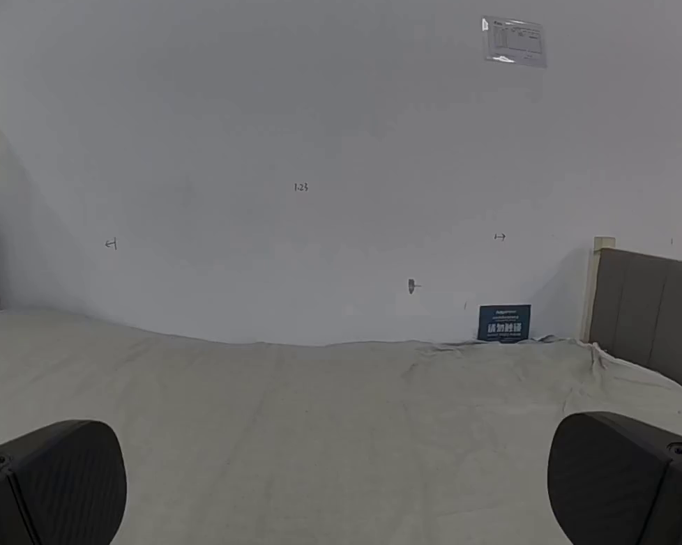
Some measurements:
What depth would a depth sensor at the camera report for point x=342, y=116?
[A] 0.602m
[B] 0.333m
[C] 0.184m
[D] 1.088m
D
Estimate, in the real 3D scene, the distance from point x=670, y=191 to point x=274, y=404.
[A] 0.819m
[B] 4.632m
[C] 2.600m
[D] 1.459m
D
What's the distance to point x=416, y=103 from the camera position?
[A] 0.516m
[B] 0.247m
[C] 1.077m
C
What's the distance to point x=274, y=404 from the camera position?
[A] 1.448m
[B] 0.765m
[C] 2.741m
[D] 0.404m
B
